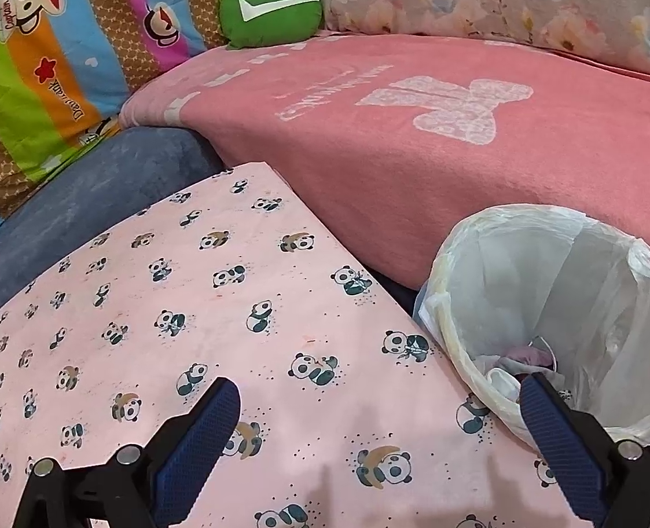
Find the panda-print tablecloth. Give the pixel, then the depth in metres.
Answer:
[170,303], 0.328 metres

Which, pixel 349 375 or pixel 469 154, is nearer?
pixel 349 375

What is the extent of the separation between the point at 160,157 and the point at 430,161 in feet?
1.859

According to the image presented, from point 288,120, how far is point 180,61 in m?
0.752

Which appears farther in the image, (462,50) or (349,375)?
(462,50)

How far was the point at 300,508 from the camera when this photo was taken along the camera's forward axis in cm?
18.4

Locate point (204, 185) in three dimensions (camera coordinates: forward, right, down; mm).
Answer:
(487, -177, -112)

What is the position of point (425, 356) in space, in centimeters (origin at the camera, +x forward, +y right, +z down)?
(24.2, 7.1, 6.6)

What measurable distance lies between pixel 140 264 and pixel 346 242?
311 mm

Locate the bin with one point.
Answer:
(575, 280)

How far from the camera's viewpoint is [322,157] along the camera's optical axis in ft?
1.584

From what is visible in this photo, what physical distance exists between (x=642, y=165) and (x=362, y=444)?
45.4cm

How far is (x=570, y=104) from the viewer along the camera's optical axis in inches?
16.91

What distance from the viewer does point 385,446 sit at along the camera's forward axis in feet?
0.666

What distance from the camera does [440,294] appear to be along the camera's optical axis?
25.6 cm

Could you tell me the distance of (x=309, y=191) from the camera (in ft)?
1.802

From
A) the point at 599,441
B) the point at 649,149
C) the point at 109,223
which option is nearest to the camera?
the point at 599,441

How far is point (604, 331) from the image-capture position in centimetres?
30.0

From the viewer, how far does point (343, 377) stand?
0.244 m
